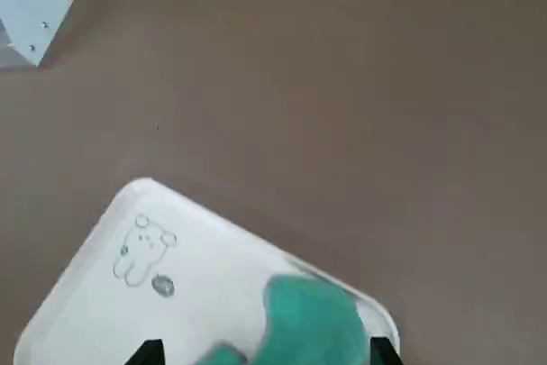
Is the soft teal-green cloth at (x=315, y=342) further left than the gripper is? No
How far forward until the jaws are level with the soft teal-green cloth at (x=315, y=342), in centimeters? 6.9 centimeters
